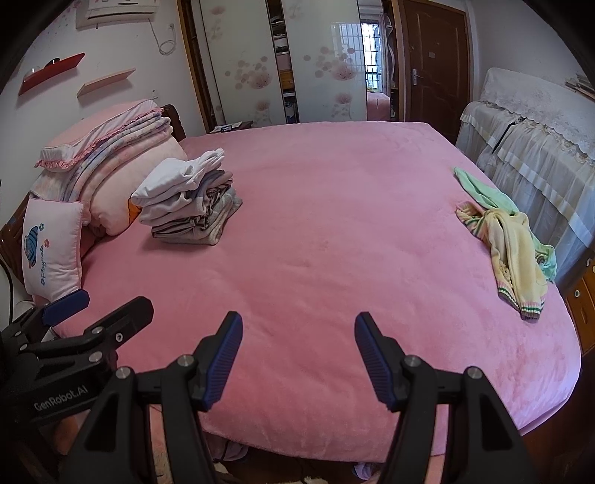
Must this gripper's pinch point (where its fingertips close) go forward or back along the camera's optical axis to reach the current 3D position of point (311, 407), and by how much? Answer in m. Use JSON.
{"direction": "forward", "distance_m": 0.157}

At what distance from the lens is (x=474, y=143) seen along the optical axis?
1.248 metres

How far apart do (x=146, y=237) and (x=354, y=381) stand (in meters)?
0.764

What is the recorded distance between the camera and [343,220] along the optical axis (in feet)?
1.898

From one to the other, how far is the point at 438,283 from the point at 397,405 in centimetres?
41.6

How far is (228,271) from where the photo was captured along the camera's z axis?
51.0 cm

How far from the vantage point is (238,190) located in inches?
31.46

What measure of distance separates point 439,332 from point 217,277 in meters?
0.475

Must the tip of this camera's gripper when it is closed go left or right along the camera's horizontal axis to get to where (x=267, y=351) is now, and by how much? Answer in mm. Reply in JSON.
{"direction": "left", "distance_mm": 54}

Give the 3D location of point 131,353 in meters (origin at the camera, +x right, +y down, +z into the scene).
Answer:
(-0.370, 0.214, 0.371)

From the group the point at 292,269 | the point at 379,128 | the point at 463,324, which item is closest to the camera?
the point at 463,324

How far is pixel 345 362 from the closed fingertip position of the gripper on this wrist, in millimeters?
251

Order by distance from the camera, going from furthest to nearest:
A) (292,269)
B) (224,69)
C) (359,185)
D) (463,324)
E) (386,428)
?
(224,69) > (359,185) > (292,269) > (463,324) > (386,428)

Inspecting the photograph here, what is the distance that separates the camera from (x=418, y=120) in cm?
217.3

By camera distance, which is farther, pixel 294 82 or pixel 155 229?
pixel 294 82

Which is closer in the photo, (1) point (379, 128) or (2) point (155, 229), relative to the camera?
(2) point (155, 229)

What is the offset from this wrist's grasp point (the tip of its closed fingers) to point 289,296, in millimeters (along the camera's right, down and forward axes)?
(-19, 41, 309)

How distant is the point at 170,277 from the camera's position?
516mm

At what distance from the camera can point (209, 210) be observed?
592mm

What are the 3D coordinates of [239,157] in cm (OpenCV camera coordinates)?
(-30.9, -52.0, 108.7)

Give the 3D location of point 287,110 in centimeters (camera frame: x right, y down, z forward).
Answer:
(-11.2, -150.9, 200.4)

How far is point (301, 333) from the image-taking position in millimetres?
379

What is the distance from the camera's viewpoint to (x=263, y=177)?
84.0cm

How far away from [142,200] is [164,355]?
41.9 centimetres

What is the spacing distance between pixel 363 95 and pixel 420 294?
6.934 feet

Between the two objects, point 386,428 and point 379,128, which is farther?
point 379,128

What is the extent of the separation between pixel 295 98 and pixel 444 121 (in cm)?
189.5
